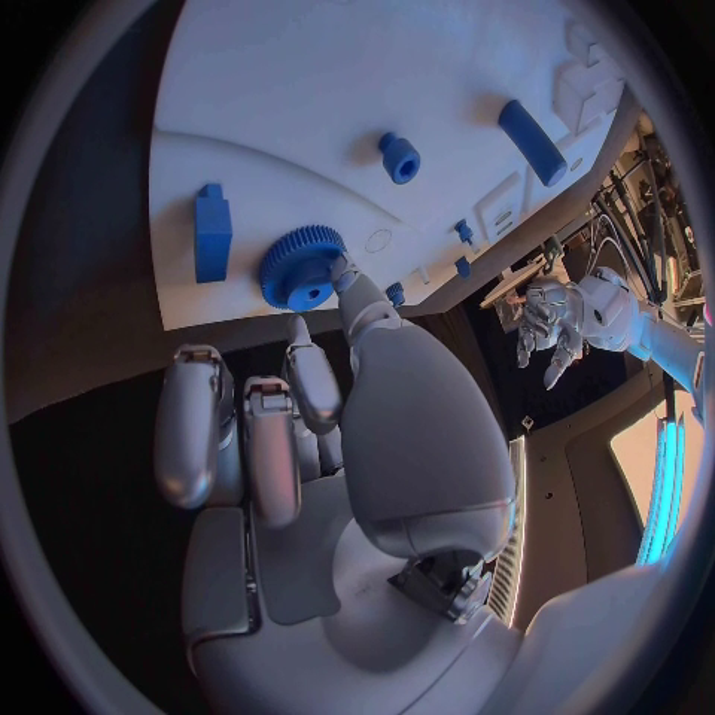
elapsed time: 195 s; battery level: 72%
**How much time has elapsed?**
The elapsed time is 195 s.

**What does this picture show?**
A robot hand reaches towards parts on a pale board, with a second robot hand visible off to the right.

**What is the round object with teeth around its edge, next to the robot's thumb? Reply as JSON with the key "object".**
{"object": "gear"}

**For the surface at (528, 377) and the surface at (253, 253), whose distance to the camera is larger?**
The surface at (528, 377).

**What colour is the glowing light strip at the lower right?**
Bright cyan blue

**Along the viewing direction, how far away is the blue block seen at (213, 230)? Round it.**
2 inches.

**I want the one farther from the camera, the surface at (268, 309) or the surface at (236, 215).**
The surface at (268, 309).

